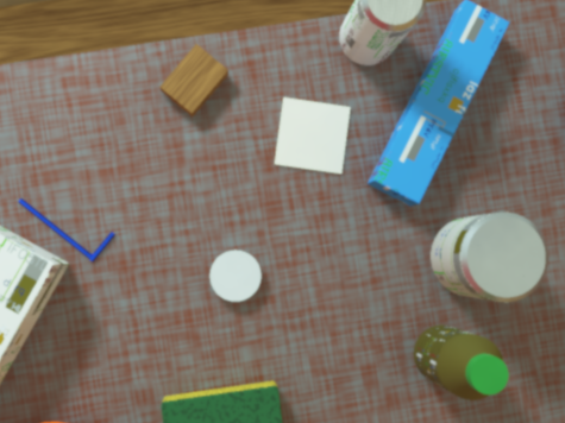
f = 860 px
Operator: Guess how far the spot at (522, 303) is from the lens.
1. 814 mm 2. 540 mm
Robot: 1.
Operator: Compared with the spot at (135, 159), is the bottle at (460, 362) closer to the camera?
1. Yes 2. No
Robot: 1.
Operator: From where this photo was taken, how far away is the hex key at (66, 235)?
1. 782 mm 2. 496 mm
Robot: 1.
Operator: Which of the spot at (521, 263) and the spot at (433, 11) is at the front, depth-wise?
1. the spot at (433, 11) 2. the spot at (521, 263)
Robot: 2.
